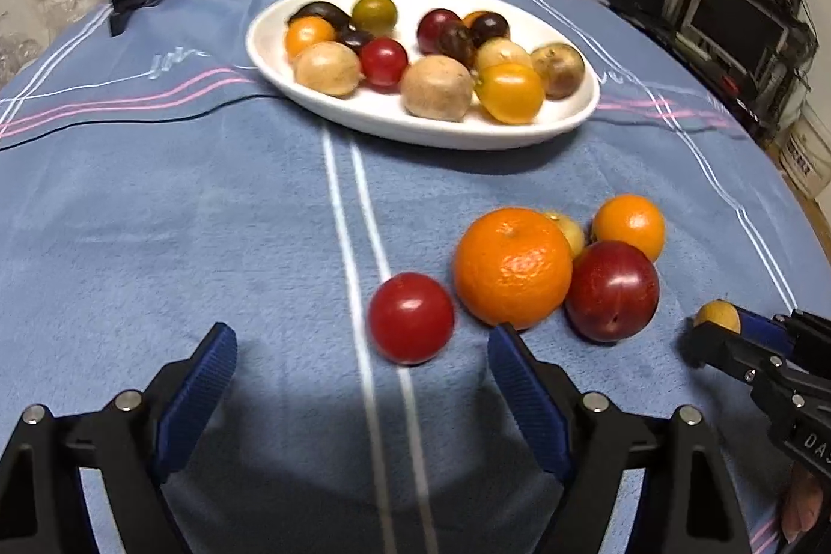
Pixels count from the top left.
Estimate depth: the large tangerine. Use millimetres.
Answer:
115
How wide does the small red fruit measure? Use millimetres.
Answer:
29
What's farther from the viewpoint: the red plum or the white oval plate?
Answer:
white oval plate
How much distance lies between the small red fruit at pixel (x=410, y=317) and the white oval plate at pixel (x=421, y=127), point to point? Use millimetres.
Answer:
88
